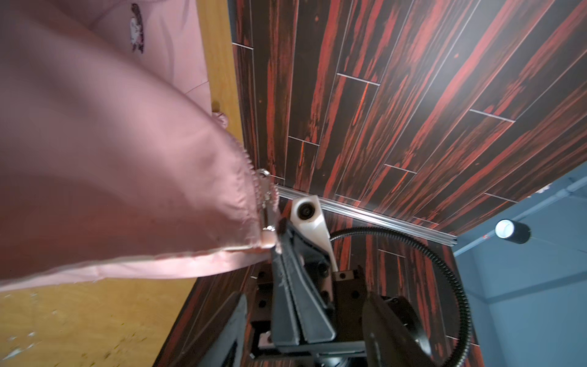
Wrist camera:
Which one is farther, camera-wise: the point at (345, 22) or the emblem at (136, 28)? Answer in a sentence.
Of the point at (345, 22) and the emblem at (136, 28), the one farther from the camera is the point at (345, 22).

What's the distance to the point at (492, 99) from the camera position? Answer in a sentence.
From the viewpoint of this photo, the point at (492, 99) is 0.477 meters away.

Please report the distance between the lens and the point at (453, 116). Tell me briefly.
The point at (453, 116) sits 0.524 meters from the camera.

ok so the point at (225, 338) and the point at (381, 178), which one is further away from the camera in this shot
Answer in a sentence.
Comparing the point at (225, 338) with the point at (381, 178), the object at greater depth is the point at (381, 178).

I want to know how far the point at (99, 293) is from the camera. Answer in a sentence.
The camera is separated from the point at (99, 293) by 0.311 meters.

Could you check if the point at (416, 75) is closer to the camera than 0.6 meters?
Yes

